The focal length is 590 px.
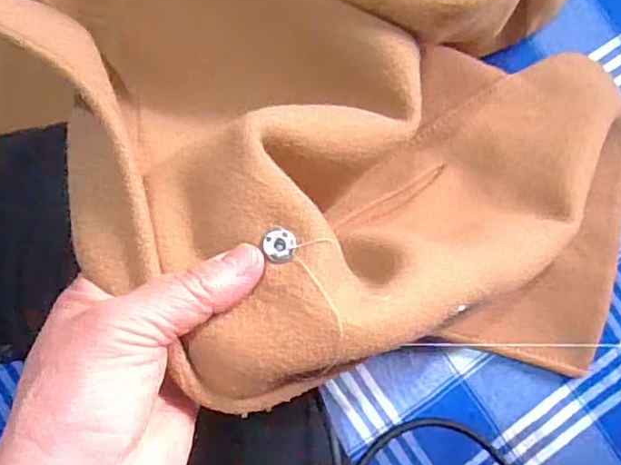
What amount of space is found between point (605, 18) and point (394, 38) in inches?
12.67

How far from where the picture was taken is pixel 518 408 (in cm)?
47.2

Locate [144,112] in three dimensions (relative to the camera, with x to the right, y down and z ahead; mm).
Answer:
(-96, -70, 339)

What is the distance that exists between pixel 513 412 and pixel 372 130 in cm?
29.8

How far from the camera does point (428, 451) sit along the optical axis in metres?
0.461

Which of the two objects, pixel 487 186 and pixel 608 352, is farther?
pixel 608 352

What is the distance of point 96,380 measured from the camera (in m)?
0.187

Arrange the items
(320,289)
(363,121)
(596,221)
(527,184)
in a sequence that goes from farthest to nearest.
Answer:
1. (596,221)
2. (527,184)
3. (363,121)
4. (320,289)

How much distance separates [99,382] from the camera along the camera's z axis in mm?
187

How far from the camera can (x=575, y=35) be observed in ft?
1.721

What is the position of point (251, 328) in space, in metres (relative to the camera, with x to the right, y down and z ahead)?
(-0.023, 0.036, 0.222)

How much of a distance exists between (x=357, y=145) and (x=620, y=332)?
33.8cm

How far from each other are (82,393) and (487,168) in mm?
342

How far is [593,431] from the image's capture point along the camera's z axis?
1.573 feet

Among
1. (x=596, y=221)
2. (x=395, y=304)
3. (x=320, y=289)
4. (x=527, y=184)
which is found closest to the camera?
(x=320, y=289)

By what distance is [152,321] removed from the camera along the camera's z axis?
0.661 ft

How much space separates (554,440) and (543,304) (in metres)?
0.108

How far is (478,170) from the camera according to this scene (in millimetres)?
442

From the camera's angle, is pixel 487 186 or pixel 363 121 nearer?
pixel 363 121

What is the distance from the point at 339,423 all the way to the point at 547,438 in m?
0.167

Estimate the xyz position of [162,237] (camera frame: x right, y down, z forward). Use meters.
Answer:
(-0.059, 0.002, 0.230)

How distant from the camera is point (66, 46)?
0.879 feet

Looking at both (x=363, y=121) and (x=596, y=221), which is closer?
(x=363, y=121)
